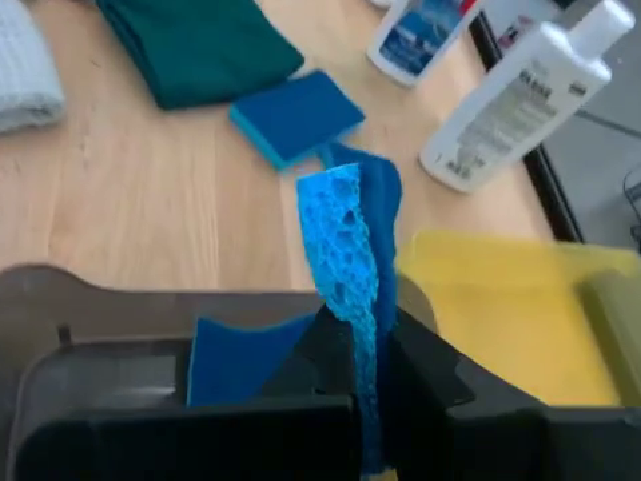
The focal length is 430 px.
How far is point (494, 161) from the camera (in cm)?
37.8
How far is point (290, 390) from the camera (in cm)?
6.2
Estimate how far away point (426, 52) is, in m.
0.424
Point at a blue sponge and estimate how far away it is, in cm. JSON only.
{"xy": [291, 118], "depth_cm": 34.3}
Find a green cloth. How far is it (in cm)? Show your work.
Location: (208, 51)
Edges: (128, 54), (299, 54)
Size in pixels = 299 - 128 = 171 px
Real size ≈ 13.4 cm
Distance from the camera = focal length × real size / size in pixels = 430 × 13.4 / 171 = 33.7 cm
